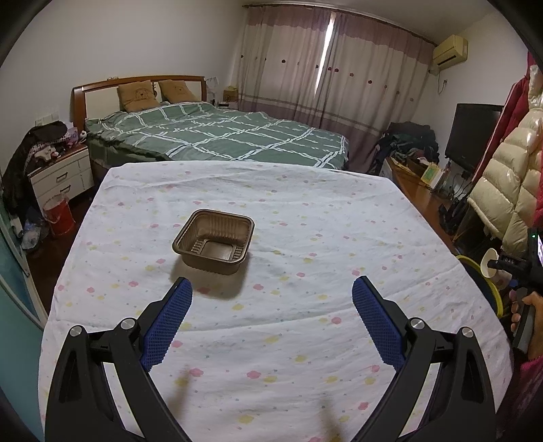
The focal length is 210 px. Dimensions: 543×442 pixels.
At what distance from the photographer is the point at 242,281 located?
0.634 feet

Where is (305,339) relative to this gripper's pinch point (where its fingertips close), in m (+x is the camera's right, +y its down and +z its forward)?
(0.031, 0.061, 0.023)

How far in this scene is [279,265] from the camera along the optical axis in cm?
21.8

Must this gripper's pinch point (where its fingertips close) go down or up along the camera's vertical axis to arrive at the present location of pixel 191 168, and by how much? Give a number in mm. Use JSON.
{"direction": "up", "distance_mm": 131}

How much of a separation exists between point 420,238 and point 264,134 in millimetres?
1360

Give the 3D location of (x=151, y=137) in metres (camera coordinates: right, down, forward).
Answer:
(-0.738, -0.545, 1.080)

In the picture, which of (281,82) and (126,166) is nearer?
(126,166)

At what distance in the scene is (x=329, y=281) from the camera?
21.1 cm

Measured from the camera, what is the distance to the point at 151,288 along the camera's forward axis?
16.3 centimetres

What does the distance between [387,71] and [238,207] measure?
3140 mm

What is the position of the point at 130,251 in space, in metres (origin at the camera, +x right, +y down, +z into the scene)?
(-0.150, 0.029, 0.190)

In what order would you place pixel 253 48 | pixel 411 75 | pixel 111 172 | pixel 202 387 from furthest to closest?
pixel 253 48, pixel 411 75, pixel 111 172, pixel 202 387

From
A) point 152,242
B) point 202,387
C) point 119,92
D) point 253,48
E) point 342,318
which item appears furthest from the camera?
point 253,48

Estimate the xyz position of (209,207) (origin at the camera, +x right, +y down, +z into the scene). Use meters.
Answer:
(-0.082, -0.022, 0.279)

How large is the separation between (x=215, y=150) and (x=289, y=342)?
103.6cm

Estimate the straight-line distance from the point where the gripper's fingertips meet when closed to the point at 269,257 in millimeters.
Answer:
95

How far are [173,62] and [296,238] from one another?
2813mm

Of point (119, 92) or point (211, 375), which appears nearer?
point (211, 375)

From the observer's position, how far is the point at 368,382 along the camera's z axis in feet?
0.398

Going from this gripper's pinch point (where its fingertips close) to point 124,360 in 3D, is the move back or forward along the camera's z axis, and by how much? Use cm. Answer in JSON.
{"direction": "back", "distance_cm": 8.6}

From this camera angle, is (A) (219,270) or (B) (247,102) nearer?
(A) (219,270)

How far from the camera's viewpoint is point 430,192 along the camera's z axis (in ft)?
4.137

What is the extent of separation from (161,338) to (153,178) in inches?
11.61

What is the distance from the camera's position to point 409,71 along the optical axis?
181.0 cm

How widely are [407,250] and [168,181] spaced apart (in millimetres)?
400

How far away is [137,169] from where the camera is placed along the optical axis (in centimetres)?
30.4

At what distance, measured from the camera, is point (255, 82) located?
8.954ft
